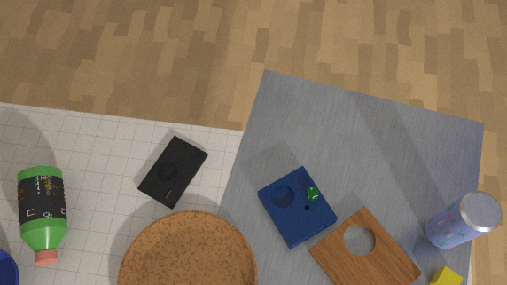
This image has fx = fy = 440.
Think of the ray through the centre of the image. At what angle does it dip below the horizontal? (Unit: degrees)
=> 67 deg.
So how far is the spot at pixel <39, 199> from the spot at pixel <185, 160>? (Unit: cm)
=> 21.8 cm.
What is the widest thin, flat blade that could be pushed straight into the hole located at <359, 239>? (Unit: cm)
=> 4.8 cm.
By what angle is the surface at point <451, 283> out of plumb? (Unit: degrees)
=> 90 deg.
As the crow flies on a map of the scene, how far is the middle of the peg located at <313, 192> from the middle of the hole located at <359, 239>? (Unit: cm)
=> 9.4 cm.
